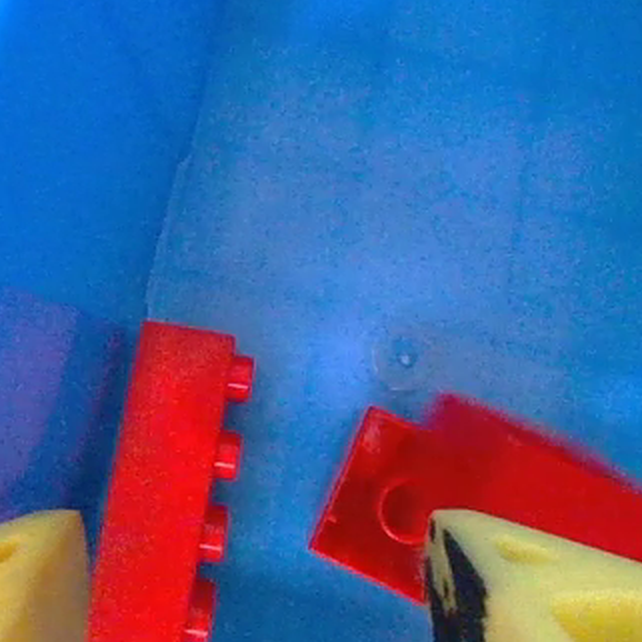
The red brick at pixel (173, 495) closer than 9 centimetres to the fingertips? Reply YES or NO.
YES

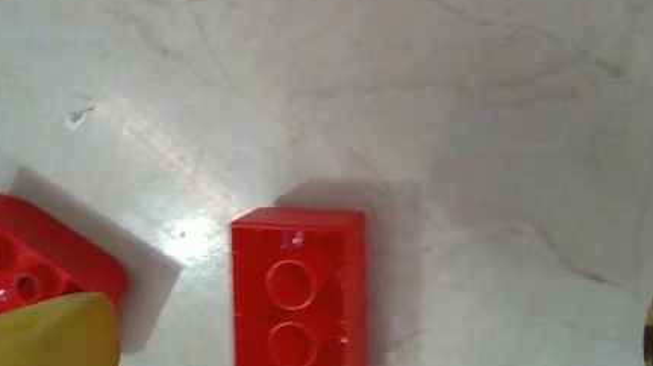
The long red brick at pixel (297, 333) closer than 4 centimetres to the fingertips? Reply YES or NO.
NO

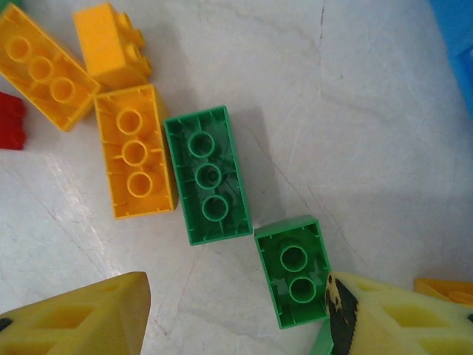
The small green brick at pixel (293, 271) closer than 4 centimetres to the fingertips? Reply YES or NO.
NO

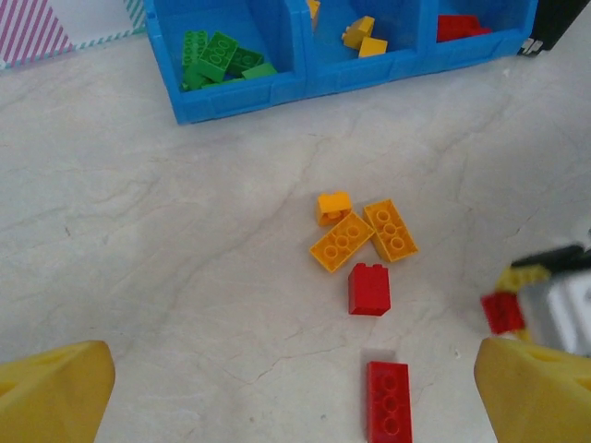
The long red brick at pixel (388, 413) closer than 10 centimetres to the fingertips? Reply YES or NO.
NO

